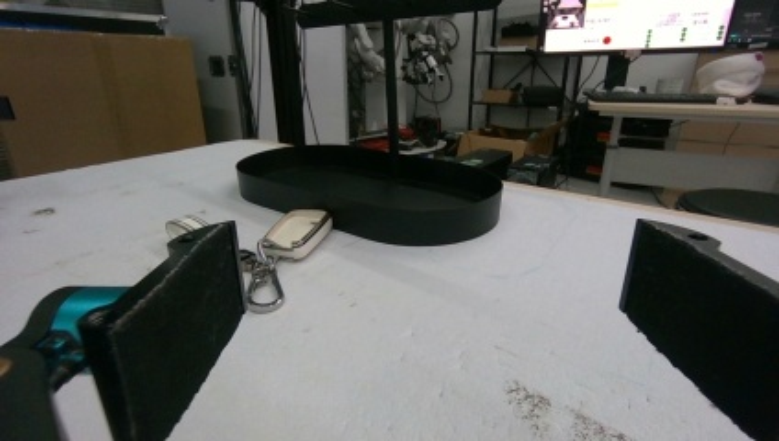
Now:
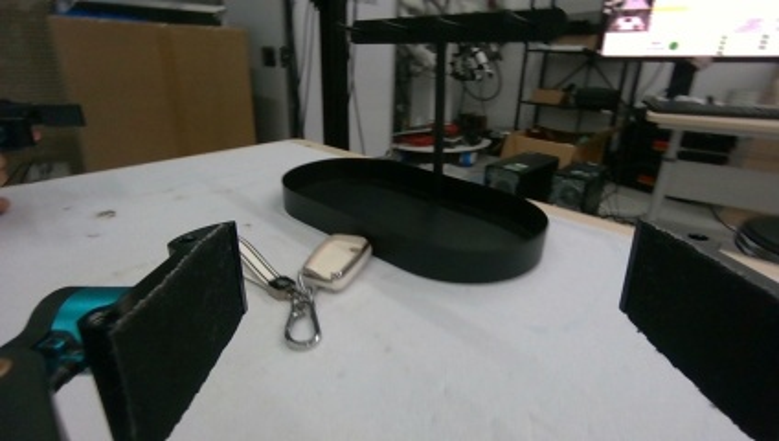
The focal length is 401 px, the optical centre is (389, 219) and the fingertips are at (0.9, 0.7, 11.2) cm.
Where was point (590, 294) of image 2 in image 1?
[546, 245]
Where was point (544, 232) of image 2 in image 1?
[499, 195]
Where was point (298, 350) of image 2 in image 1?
[261, 312]
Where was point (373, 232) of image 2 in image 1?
[333, 204]
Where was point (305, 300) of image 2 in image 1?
[267, 268]
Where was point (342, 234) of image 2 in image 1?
[301, 209]
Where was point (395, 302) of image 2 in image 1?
[358, 265]
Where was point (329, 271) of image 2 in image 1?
[290, 240]
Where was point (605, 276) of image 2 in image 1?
[559, 230]
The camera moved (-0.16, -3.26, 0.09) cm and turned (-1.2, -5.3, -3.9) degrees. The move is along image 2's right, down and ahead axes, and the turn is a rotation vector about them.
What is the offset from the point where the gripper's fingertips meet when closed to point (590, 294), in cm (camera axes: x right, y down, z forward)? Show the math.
Match in image 1: (546, 245)
Lens distortion: small
With the camera's turn undone = (546, 245) rotated by (1.2, 5.3, 3.9) degrees = (588, 250)
Shift in y = 250 - 294 = -44 px
Pixels from centre = 250 - 219 = 31 px
Depth = (focal length × move down - pixels from centre × move ahead) / shift = (401 × (-3.26) - 31 × 0.09) / (-44) = (-1307.26 - 2.79) / (-44) = -1310.05 / (-44) = 29.8 cm
Right of the camera ≈ 15.1 cm
Down from the camera ≈ 5.6 cm
From the fingertips = (right, down, depth) - fingertips = (15.1, 5.6, 29.8) - (0.9, 0.7, 11.2) = (14.2, 4.9, 18.6) cm
Between the fingers? no
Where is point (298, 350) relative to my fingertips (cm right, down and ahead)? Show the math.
Match in image 1: (261, 312)
Lens distortion: small
With the camera's turn undone = (261, 312) rotated by (1.2, 5.3, 3.9) degrees = (296, 294)
Shift in y = 294 - 350 = -56 px
Pixels from centre = 294 - 219 = 75 px
Depth = (focal length × move down - pixels from centre × move ahead) / shift = (401 × (-3.26) - 75 × 0.09) / (-56) = (-1307.26 - 6.75) / (-56) = -1314.01 / (-56) = 23.5 cm
Right of the camera = (x - centre x) × depth / focal length = (298 - 389) × 23.5 / 401 = -5.3 cm
Down from the camera = (y - centre y) × depth / focal length = (350 - 219) × 23.5 / 401 = 7.7 cm
From the fingertips = (right, down, depth) - fingertips = (-5.3, 7.7, 23.5) - (0.9, 0.7, 11.2) = (-6.2, 7.0, 12.3) cm
Between the fingers? no
